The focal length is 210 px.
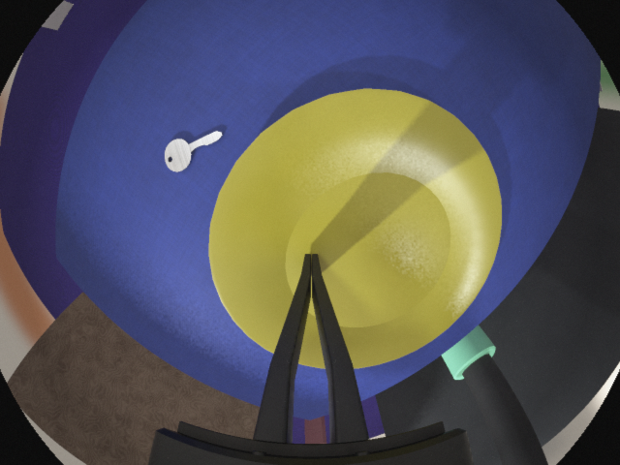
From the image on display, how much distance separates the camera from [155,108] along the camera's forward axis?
10.4cm

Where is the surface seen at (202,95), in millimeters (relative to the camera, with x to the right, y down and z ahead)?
(-70, -90, 105)

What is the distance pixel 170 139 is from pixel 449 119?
0.185 m

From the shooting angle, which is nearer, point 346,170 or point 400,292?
point 346,170

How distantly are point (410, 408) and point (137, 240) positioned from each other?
679 millimetres

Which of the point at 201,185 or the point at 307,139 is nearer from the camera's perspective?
the point at 307,139

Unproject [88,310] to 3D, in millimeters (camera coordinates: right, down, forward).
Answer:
(-502, 177, 262)

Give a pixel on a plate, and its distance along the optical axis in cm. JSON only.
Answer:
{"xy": [364, 219], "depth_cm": 13.8}

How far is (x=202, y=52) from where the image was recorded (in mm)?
92

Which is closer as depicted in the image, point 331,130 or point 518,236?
point 331,130

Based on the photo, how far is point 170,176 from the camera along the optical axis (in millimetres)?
124

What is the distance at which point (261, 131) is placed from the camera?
0.387ft

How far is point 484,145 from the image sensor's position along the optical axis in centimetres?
12.2

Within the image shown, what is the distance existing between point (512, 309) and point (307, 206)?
0.608m

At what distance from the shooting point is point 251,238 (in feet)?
0.432

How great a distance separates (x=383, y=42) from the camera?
0.095 meters

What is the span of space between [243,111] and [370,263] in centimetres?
13.7

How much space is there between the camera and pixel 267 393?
0.204ft

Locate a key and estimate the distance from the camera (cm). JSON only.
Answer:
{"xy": [185, 151], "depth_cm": 11.6}
